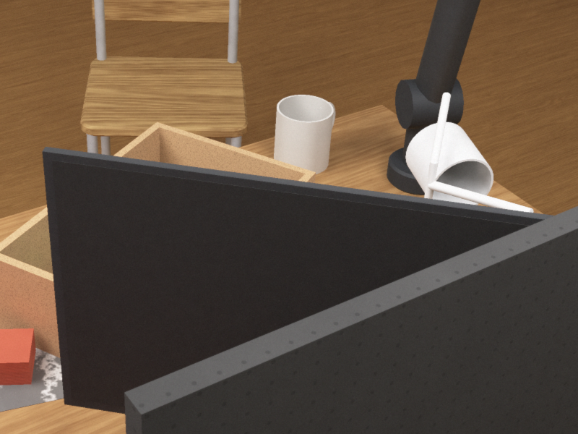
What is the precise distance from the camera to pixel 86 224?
0.970 meters

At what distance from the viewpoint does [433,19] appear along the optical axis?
147.2 cm

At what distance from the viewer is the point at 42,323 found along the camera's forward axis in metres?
1.262

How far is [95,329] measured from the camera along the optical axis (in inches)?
41.03

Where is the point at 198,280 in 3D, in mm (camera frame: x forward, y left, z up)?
(986, 86, -60)

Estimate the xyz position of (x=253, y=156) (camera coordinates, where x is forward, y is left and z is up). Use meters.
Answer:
(1.468, 0.050, 0.085)

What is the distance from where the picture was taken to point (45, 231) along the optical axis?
1332 millimetres

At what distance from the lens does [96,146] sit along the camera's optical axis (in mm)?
2745

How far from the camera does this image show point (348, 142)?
69.06 inches

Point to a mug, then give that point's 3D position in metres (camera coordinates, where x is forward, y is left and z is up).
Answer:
[304, 136], at (1.618, -0.024, 0.125)

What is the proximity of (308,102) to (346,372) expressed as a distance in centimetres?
105.6

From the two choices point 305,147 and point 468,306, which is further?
point 305,147

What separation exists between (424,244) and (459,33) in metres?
0.617

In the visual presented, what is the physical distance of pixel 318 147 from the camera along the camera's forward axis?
1638 millimetres

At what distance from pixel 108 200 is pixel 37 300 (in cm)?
34.4

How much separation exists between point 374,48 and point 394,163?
106.12 inches

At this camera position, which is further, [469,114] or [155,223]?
[469,114]

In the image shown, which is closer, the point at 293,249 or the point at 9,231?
the point at 293,249
